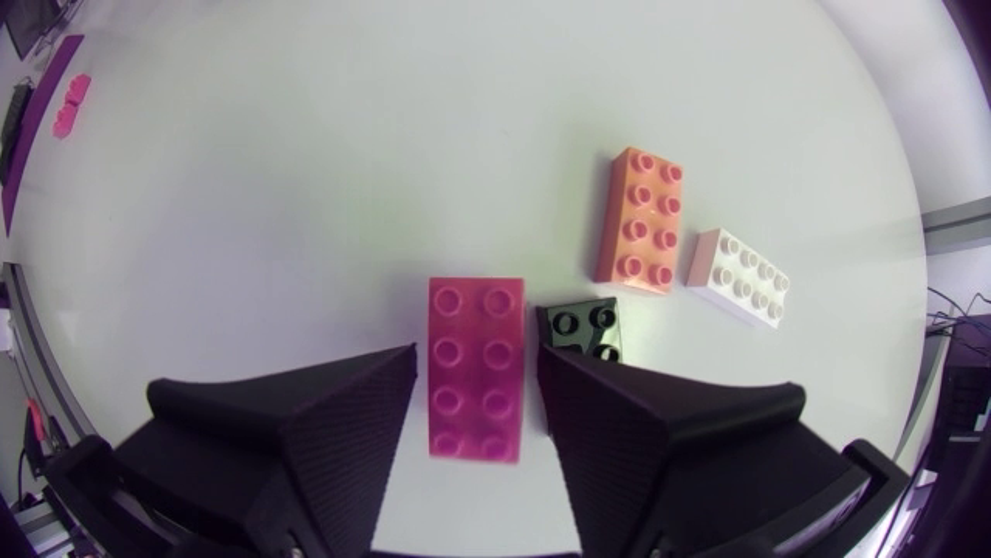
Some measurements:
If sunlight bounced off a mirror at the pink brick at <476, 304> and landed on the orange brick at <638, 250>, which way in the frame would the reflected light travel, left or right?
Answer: right
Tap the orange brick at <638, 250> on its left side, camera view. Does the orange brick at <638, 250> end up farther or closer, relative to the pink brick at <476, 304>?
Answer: farther
